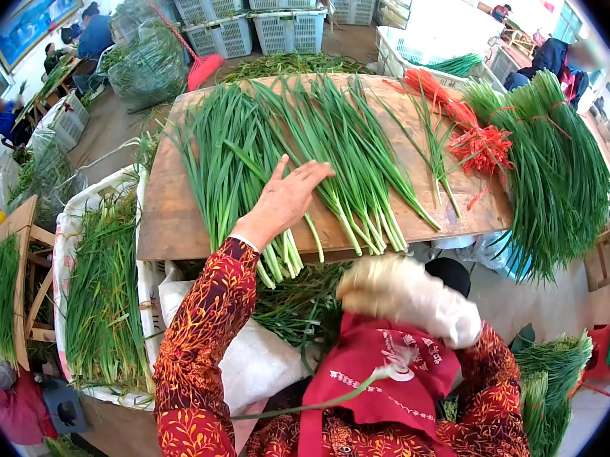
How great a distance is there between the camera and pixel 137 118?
114.9 centimetres

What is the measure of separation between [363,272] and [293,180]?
0.536ft

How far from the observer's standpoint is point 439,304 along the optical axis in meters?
0.209

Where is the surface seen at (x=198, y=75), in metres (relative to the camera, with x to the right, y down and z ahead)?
(-0.673, -0.982, 1.147)

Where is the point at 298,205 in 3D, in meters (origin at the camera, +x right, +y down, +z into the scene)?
(-0.009, -0.031, 0.316)

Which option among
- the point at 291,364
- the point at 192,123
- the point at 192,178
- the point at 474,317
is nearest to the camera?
the point at 474,317

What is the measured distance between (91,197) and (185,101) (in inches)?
20.21

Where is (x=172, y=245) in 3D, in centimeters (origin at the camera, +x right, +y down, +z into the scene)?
(-23.4, 3.1, 36.7)

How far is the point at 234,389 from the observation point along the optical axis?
283 millimetres

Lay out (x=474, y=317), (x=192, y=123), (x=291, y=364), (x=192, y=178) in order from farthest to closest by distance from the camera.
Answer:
1. (x=192, y=123)
2. (x=192, y=178)
3. (x=291, y=364)
4. (x=474, y=317)

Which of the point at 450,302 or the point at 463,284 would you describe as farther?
the point at 463,284

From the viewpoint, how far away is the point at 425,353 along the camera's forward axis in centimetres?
33.5

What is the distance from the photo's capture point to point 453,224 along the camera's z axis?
36.7cm

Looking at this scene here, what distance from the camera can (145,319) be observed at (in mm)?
402

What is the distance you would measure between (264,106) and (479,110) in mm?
568

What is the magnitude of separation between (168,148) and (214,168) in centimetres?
17.8

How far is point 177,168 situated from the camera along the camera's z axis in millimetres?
411

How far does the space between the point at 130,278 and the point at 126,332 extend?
15.1cm

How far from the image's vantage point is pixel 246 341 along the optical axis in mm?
348

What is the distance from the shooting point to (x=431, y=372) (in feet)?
1.090

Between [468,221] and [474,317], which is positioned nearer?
[474,317]

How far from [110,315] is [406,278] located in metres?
0.749

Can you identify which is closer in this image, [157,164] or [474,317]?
[474,317]
